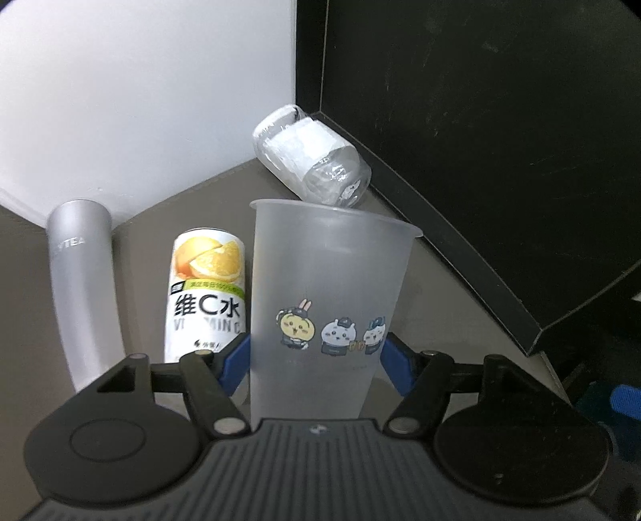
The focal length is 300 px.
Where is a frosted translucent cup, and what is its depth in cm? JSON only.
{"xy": [329, 309], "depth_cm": 10.9}
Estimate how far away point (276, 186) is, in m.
0.29
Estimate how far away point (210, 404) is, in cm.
6.7
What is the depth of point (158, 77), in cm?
20.6
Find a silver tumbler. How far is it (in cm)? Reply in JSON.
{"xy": [84, 289], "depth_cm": 20.9}
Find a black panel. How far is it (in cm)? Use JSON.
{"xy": [501, 160], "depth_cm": 18.0}
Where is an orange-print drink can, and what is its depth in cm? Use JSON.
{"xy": [206, 297], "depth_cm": 19.2}
